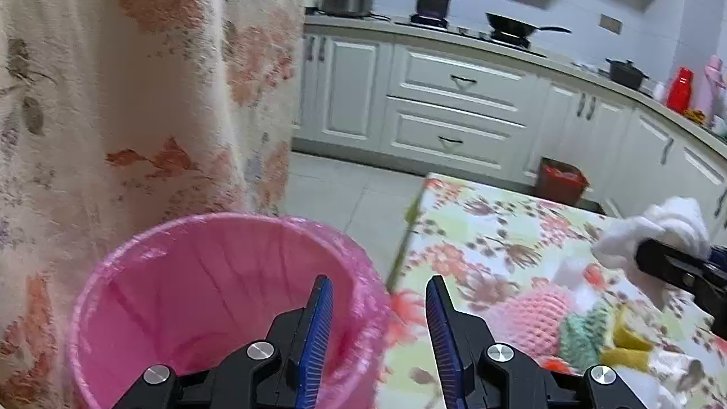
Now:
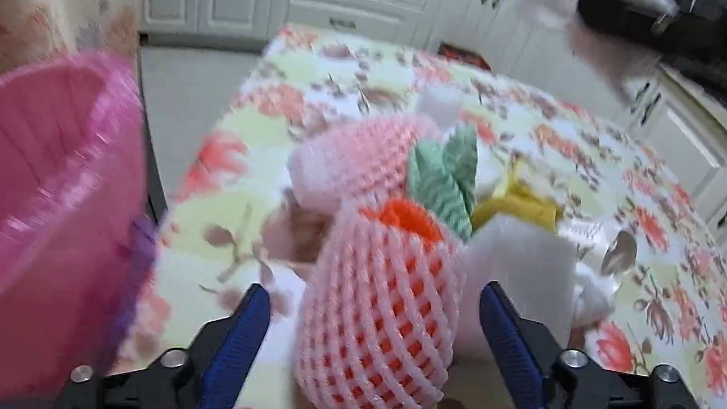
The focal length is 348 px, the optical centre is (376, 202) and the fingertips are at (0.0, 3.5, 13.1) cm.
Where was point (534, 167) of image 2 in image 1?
[635, 311]
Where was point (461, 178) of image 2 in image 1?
[595, 342]
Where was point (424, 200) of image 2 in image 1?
[573, 357]
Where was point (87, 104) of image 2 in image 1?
[302, 263]
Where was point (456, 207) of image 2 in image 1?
[590, 361]
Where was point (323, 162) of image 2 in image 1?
[505, 330]
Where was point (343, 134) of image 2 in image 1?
[513, 306]
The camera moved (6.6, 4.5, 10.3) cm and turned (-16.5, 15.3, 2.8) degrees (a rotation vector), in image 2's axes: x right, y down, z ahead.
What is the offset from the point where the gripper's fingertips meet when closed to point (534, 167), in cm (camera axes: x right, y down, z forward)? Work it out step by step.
In image 1: (635, 311)
Lens distortion: too large to triangulate
Depth by eye ~ 30.1 cm
Right of the camera ~ 14.9 cm
Down from the camera ~ -3.3 cm
Offset = (right, down, depth) - fingertips = (14.9, -3.3, 30.1) - (0.0, 3.5, 13.1) = (14.9, -6.8, 17.0) cm
Between the fingers? no
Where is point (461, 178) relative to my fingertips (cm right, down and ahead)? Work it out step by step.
In image 1: (595, 342)
Lens distortion: too large to triangulate
Depth by eye ~ 18.2 cm
Right of the camera ~ 4.6 cm
Down from the camera ~ -1.3 cm
Offset = (right, down, depth) - fingertips = (4.6, -1.3, 18.2) - (0.0, 3.5, 13.1) = (4.6, -4.8, 5.1) cm
Between the fingers? no
